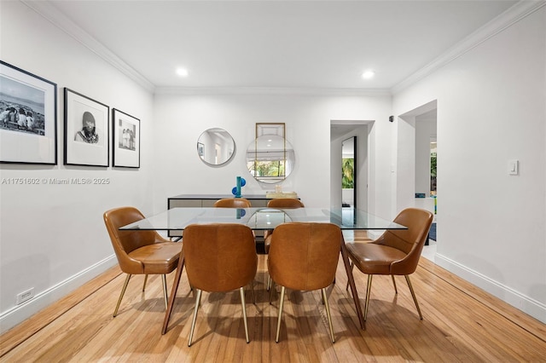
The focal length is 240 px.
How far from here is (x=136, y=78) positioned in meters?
3.42

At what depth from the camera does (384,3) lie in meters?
2.01

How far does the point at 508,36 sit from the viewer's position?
2.15 metres

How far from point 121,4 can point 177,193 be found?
2.61m

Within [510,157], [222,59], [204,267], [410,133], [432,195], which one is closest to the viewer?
[204,267]

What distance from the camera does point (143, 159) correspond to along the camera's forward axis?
369 cm

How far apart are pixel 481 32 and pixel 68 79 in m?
3.97

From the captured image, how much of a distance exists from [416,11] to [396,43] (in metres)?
0.51

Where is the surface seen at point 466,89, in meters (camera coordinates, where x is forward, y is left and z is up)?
(2.59, -2.06, 0.98)

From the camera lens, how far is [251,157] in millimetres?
4039

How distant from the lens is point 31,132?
1.91 m

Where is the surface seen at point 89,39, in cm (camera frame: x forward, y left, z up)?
(248, 188, 145)

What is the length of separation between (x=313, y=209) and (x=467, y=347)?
1.59 metres

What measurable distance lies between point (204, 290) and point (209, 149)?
2.79 m

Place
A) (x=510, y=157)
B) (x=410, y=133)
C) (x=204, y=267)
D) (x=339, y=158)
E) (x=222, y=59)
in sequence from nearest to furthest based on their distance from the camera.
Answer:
1. (x=204, y=267)
2. (x=510, y=157)
3. (x=222, y=59)
4. (x=410, y=133)
5. (x=339, y=158)

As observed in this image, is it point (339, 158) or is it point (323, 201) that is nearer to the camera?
point (323, 201)

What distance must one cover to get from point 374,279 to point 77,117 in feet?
11.4

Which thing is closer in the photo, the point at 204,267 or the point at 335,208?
the point at 204,267

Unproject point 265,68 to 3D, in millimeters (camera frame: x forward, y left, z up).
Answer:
(3219, 96, 1498)

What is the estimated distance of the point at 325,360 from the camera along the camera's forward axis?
1.47 m

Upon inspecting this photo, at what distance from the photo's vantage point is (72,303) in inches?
82.4

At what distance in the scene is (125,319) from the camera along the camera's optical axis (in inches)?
73.3
